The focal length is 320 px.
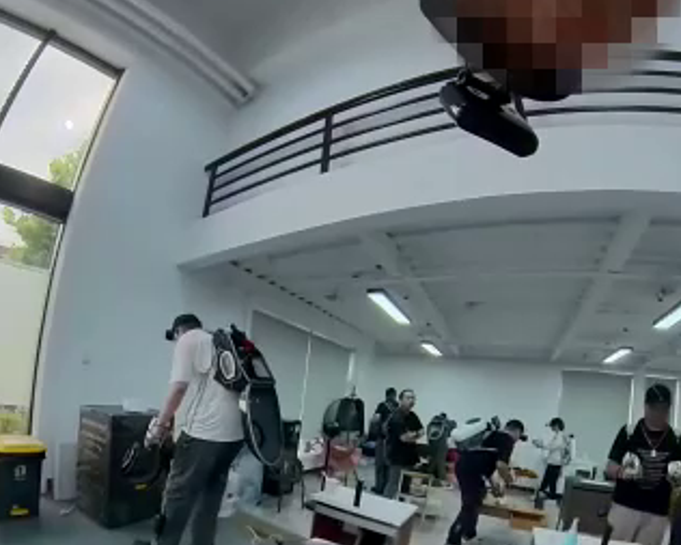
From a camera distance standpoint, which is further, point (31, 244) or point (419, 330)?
point (419, 330)

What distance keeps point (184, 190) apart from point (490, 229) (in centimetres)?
303.4

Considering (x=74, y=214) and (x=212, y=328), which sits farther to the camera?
(x=212, y=328)

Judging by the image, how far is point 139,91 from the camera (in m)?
3.15

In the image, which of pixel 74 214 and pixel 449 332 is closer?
pixel 74 214

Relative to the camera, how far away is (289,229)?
2604 mm

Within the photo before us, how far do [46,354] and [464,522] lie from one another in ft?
13.74

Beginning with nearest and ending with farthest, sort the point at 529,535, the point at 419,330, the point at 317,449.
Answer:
the point at 529,535 → the point at 317,449 → the point at 419,330

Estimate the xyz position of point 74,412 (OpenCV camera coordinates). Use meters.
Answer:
(-2.241, 1.051, 1.983)

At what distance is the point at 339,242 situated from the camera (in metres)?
3.22

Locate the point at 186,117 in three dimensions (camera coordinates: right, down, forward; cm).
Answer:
(-169.4, -193.3, 363.8)

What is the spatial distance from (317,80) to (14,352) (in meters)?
3.97

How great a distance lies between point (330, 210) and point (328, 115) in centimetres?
113.7

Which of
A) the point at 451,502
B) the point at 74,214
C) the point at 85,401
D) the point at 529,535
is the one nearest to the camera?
the point at 85,401

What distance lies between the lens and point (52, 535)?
3.423ft

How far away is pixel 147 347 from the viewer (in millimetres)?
2750

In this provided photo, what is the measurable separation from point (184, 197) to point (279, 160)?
1166 millimetres

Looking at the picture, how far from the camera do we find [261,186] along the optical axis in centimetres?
334.0

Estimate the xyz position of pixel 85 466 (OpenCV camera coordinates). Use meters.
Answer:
(-1.814, 1.282, 1.563)

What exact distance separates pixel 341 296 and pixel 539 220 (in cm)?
280.6

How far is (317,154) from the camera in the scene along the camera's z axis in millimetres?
3038

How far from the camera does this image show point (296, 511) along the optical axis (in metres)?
2.89

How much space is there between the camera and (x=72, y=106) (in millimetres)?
2698
